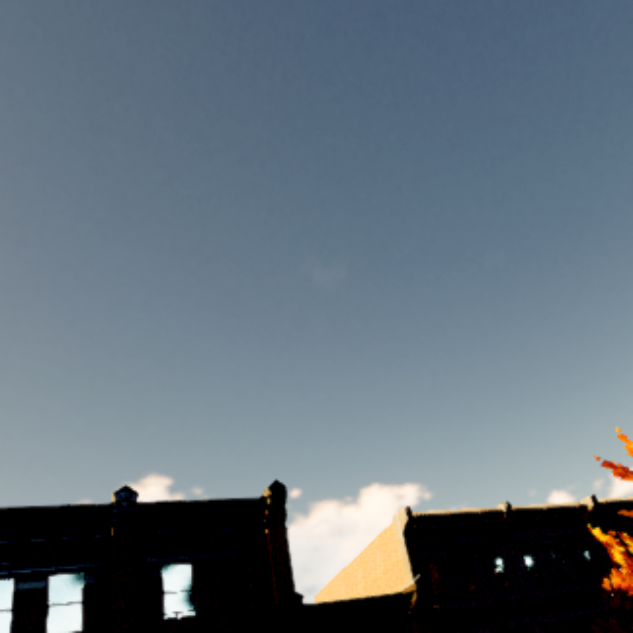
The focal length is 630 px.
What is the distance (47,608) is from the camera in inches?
750

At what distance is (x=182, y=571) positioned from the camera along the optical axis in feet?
68.2

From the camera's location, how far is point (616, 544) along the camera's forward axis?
21.1 metres

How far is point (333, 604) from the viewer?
2060 cm

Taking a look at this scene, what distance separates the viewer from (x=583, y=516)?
27.5m
